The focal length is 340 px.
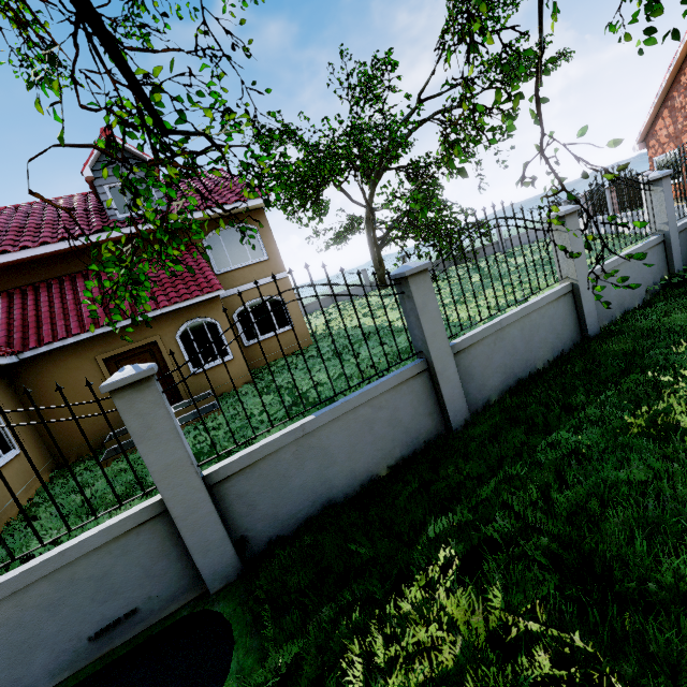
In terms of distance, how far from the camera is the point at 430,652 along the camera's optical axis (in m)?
2.36

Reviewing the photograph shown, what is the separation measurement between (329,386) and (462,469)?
450 centimetres

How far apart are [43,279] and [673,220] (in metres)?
17.5

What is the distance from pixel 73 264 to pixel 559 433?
46.3 ft

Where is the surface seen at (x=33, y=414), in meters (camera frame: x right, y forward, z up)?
(-8.48, 9.41, -1.95)

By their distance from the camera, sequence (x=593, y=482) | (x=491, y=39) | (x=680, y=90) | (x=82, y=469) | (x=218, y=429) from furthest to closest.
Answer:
(x=680, y=90) > (x=82, y=469) > (x=218, y=429) > (x=593, y=482) > (x=491, y=39)

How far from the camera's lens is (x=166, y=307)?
34.4ft

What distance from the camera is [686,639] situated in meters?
2.08

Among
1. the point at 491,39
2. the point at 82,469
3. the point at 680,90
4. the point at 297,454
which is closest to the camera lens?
the point at 491,39

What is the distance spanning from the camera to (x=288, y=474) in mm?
4184

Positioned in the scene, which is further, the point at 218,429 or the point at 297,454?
the point at 218,429

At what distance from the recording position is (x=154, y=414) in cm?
342

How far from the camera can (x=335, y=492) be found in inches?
176

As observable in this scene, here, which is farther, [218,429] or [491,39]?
[218,429]

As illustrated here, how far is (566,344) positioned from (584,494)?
405 centimetres

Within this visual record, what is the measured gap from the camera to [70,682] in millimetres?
3230

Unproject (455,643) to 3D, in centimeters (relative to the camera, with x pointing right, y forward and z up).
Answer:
(79, 241, -210)

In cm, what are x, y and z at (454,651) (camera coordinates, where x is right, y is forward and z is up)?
(78, 242, -217)

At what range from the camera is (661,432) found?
3.71 m

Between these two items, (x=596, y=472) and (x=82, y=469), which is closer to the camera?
(x=596, y=472)

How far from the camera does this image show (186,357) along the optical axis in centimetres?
1101

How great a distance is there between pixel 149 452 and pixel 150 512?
67 centimetres

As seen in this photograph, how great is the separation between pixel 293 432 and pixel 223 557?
151 cm
